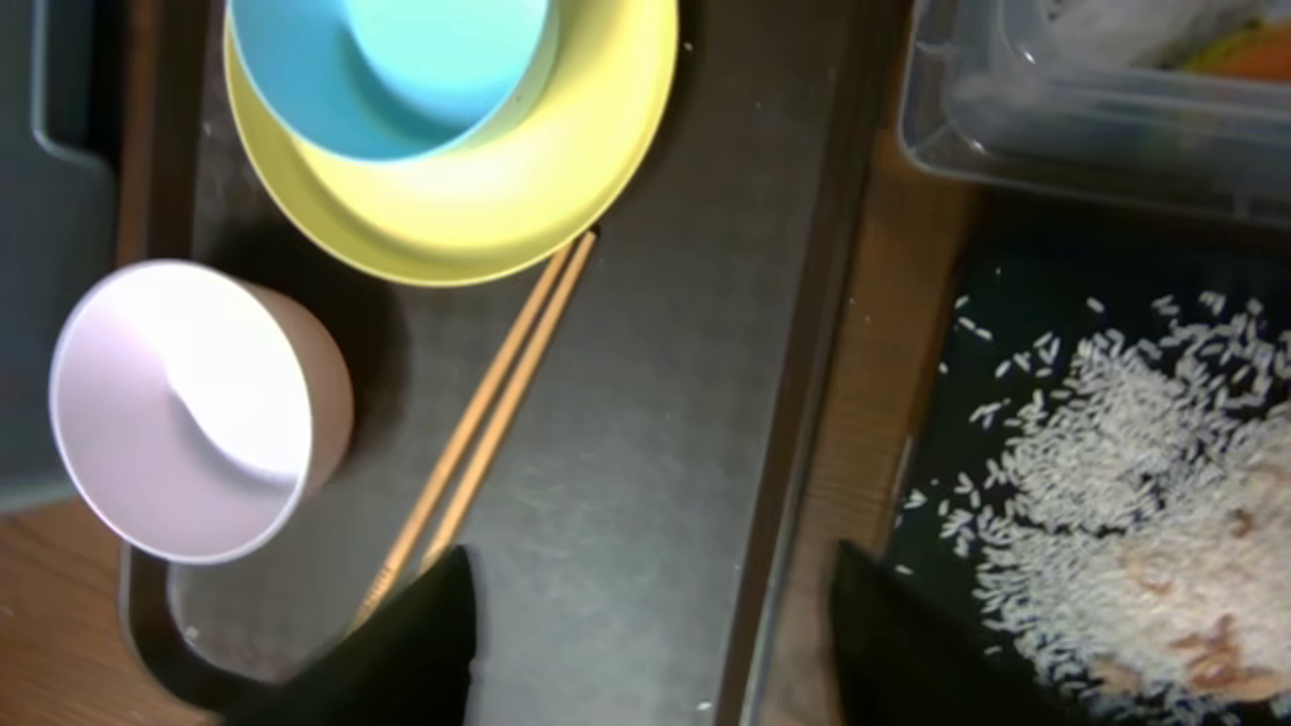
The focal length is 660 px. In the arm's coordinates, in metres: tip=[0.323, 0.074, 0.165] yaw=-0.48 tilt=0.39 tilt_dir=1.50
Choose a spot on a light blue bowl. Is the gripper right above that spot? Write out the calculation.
Light blue bowl: at (396, 79)
Spot straight below the gripper: (711, 417)
Gap right in the picture ≈ -0.131 m
Gap up in the picture ≈ 0.139 m
Picture right, in the arm's axes = (cos(yaw), sin(yaw)) = (cos(-0.48), sin(-0.48)) = (0.887, -0.462)
Picture up, in the arm's axes = (-sin(yaw), cos(yaw)) = (0.462, 0.887)
Move = gap right × picture right + gap up × picture up = -0.131 × (0.887, -0.462) + 0.139 × (0.462, 0.887) = (-0.052, 0.184) m
New position = tip + move = (0.323, 0.074) + (-0.052, 0.184) = (0.271, 0.258) m
Distance to move = √((-0.052)² + 0.184²) = 0.191 m
Lined up (within 0.02 m)? 0.191 ≥ 0.02, so no
